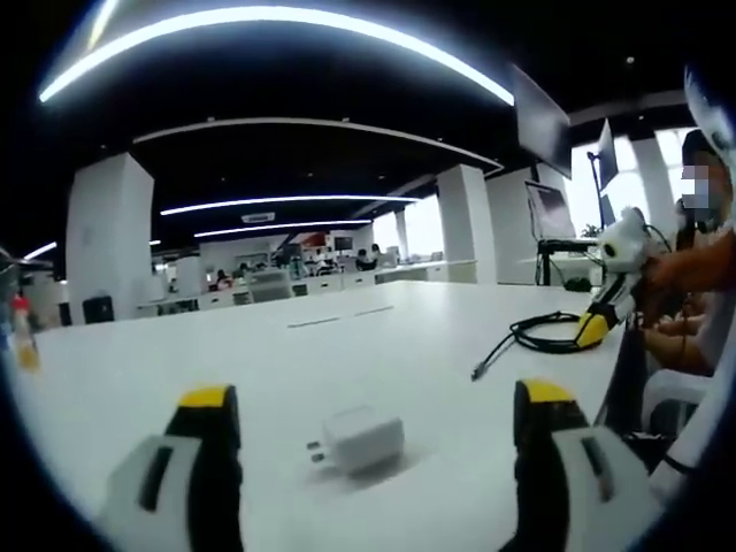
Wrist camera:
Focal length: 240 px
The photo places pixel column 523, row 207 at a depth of 434 centimetres.
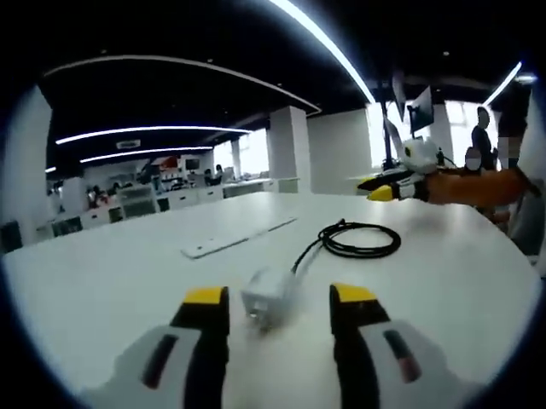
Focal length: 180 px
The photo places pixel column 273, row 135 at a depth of 475 centimetres.
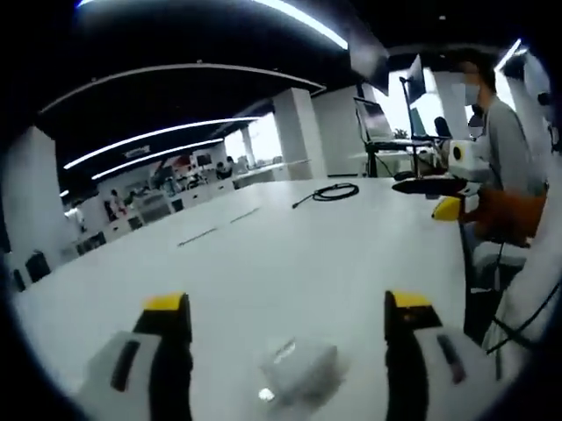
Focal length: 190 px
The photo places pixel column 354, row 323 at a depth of 15 centimetres.
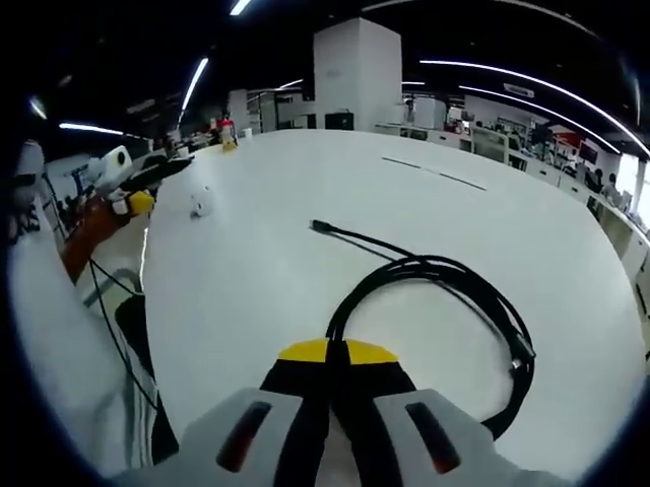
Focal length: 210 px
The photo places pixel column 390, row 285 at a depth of 17 centimetres.
